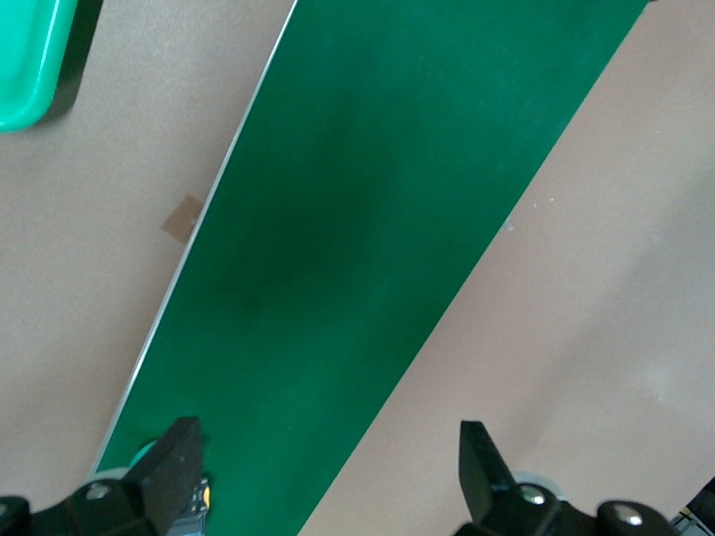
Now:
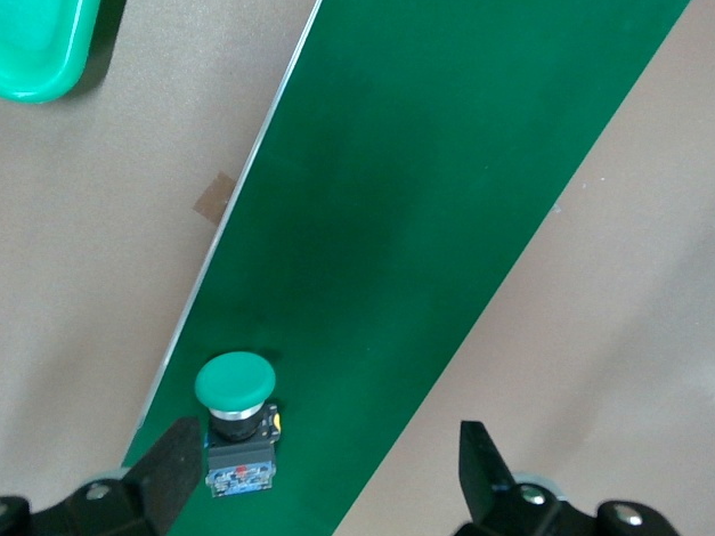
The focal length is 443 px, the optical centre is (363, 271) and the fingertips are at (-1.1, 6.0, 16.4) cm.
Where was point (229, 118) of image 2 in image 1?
[196, 143]
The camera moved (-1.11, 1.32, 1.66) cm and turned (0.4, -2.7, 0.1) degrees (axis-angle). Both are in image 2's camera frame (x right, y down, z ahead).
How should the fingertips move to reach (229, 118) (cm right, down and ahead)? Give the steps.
Same point in image 1: (196, 143)
Lens distortion: small
Without the rotation = (196, 143) rotated by (-0.4, 2.7, -0.1) degrees = (220, 149)
Disparity in y = 149 - 118 = 31 px
Pixels from centre = 149 - 271 = -122 px
Depth = (focal length * move down - pixels from centre * move ahead) / disparity = (443 * 1.32 - (-122) * 1.66) / 31 = (584.76 - (-202.52)) / 31 = 787.28 / 31 = 25.4 cm
Right of the camera = (x - centre x) * depth / focal length = (229 - 363) * 25.4 / 443 = -7.7 cm
Down from the camera = (y - centre y) * depth / focal length = (118 - 271) * 25.4 / 443 = -8.8 cm
From the fingertips = (right, down, depth) - fingertips = (-7.7, -8.8, 25.4) - (-1.1, 6.0, 16.4) = (-6.6, -14.8, 9.0) cm
Would the fingertips close on that exact spot? no
